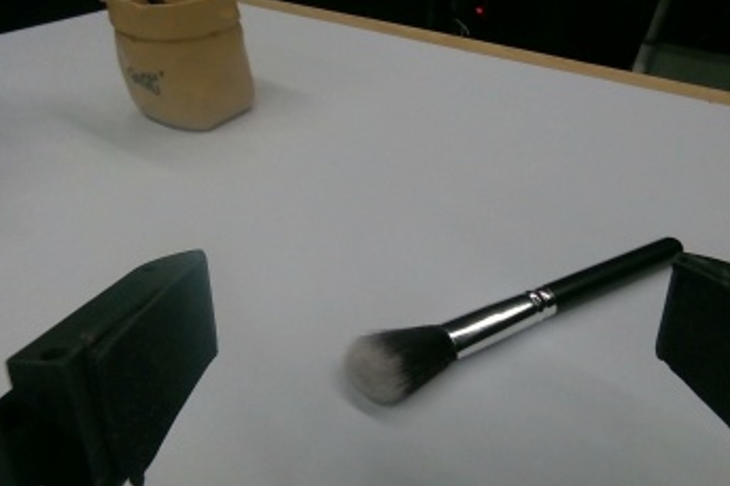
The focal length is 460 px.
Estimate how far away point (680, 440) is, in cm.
14.3
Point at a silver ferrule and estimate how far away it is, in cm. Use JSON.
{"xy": [480, 327], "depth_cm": 16.1}
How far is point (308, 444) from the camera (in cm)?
14.3
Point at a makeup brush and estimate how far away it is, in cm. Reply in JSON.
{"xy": [395, 359], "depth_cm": 14.7}
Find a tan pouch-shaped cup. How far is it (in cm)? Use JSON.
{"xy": [181, 41], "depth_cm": 26.3}
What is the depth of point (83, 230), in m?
0.224
